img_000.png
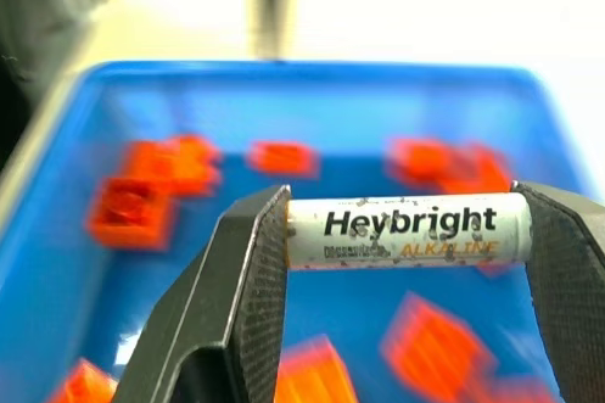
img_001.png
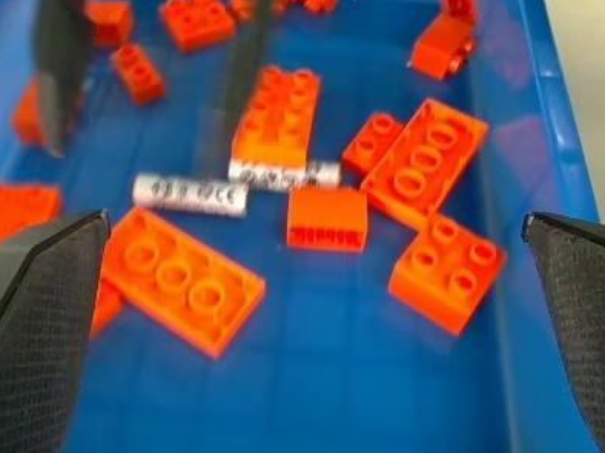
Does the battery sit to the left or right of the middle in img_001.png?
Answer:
left
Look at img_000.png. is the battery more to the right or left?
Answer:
right
